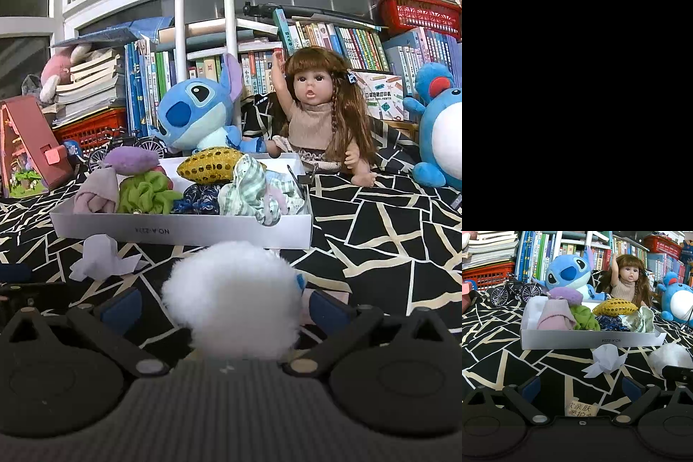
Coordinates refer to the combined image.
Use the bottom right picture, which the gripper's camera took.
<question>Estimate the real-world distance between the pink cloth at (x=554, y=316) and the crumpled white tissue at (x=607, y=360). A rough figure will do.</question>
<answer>10 centimeters</answer>
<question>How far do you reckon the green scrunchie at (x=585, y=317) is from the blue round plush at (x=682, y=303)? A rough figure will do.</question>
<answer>46 centimeters</answer>
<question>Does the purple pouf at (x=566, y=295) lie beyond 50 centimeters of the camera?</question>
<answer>no</answer>
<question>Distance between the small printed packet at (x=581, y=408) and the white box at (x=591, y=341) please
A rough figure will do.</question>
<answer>13 centimeters</answer>
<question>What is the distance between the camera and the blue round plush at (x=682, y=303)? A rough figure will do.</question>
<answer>44 centimeters</answer>
